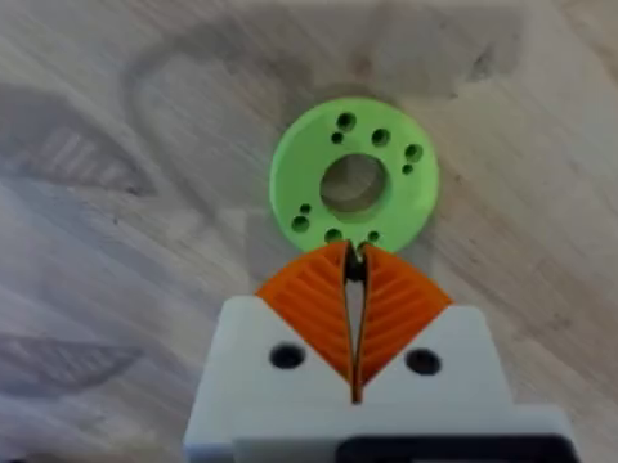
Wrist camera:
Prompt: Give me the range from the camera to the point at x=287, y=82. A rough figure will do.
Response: about 24 cm

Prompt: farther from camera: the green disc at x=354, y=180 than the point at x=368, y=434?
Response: yes

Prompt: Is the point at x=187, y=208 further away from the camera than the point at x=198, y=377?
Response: no

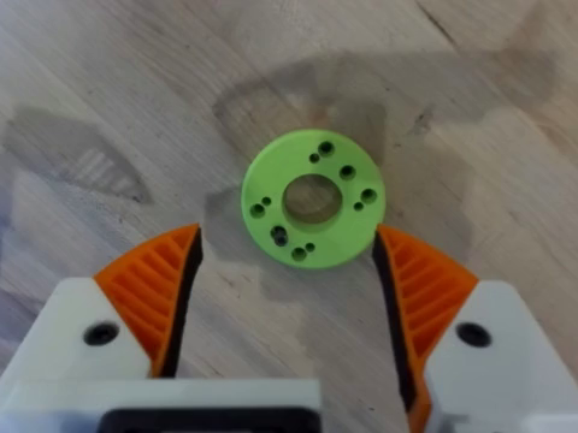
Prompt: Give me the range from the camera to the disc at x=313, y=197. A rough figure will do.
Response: about 29 cm

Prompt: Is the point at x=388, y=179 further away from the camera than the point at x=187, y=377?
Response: no

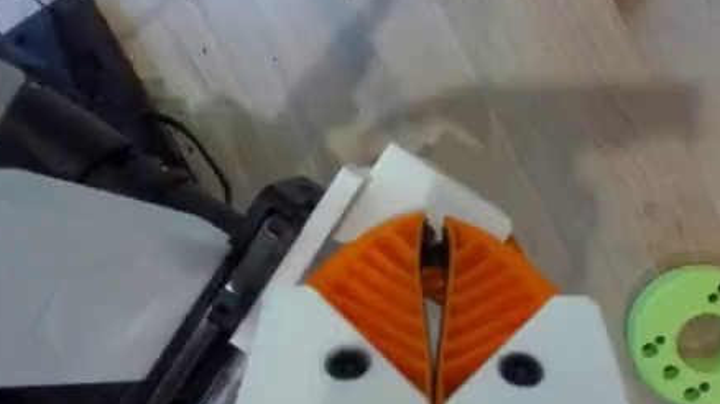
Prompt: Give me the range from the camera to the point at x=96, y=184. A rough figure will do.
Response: about 22 cm

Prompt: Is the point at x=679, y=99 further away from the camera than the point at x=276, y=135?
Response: no

